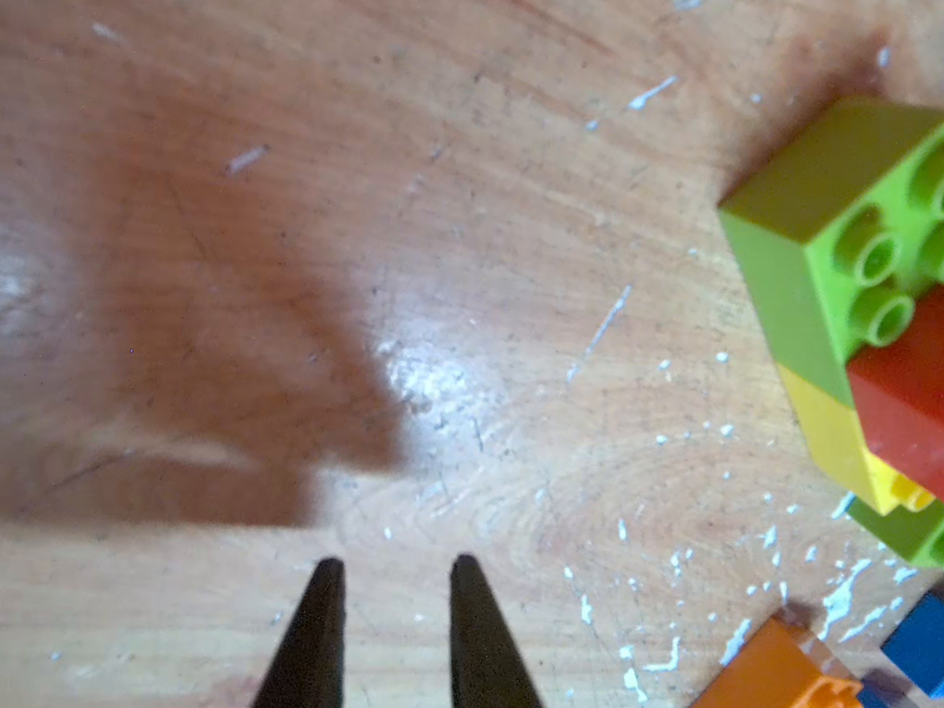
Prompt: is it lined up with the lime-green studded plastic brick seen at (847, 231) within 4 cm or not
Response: No

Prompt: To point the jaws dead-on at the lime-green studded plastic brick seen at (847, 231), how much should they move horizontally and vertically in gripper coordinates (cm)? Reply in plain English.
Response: Move 7.6 cm right and 5.4 cm up.

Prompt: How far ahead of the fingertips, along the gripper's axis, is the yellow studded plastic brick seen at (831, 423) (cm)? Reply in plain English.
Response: Roughly 3.8 cm ahead of the tips.

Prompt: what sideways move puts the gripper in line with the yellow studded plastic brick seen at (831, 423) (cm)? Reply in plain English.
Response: My estimate is 10.3 cm right.

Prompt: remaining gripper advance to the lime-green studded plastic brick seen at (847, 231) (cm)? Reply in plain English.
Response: Something like 2.2 cm.

